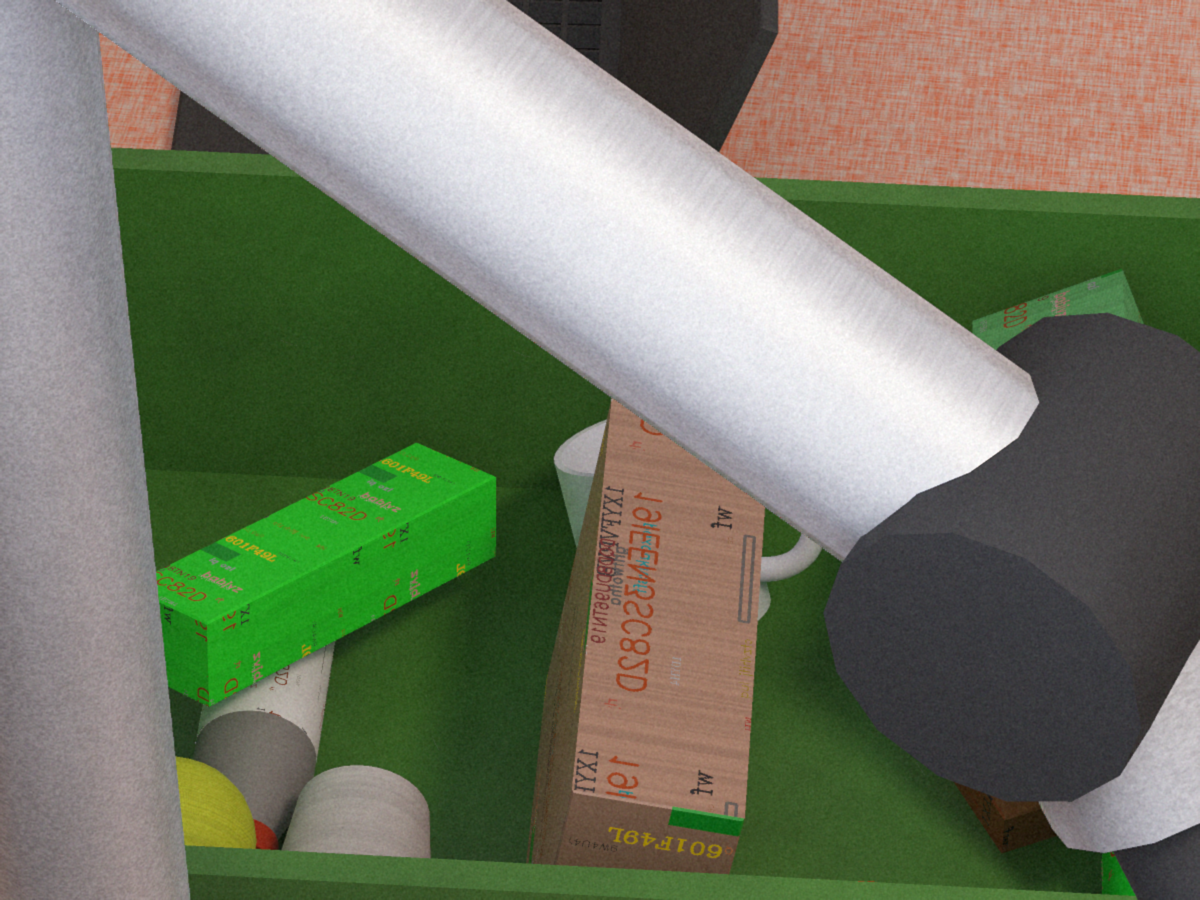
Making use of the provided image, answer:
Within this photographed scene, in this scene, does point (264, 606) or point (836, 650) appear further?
point (264, 606)

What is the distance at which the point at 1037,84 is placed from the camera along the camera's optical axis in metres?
2.287

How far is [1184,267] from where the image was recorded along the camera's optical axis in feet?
6.443

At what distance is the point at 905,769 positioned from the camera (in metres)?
1.948

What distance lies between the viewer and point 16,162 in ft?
4.214

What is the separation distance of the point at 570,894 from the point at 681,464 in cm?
23.0

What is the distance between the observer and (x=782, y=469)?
47.95 inches

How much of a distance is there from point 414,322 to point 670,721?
32.8 centimetres

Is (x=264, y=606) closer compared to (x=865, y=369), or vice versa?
(x=865, y=369)

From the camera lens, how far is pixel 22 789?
144.1cm

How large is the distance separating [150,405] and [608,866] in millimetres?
412

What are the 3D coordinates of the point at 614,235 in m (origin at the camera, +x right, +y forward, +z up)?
(0.004, 1.207, 0.054)

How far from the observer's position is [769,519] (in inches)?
81.02

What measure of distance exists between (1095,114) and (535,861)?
1.945 feet

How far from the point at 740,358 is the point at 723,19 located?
0.885m

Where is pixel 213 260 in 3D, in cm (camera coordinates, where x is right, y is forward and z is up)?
(-16.1, 199.8, 7.9)

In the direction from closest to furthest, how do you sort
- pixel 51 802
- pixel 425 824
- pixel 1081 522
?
pixel 1081 522, pixel 51 802, pixel 425 824

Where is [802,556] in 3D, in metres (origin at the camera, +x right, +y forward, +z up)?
(0.082, 1.952, -0.043)

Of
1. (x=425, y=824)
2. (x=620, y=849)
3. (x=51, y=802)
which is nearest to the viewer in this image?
(x=51, y=802)

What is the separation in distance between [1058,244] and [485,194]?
2.569 feet

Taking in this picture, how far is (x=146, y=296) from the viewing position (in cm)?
201.3

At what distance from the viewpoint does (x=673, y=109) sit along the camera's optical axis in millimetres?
2126

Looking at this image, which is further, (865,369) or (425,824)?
(425,824)
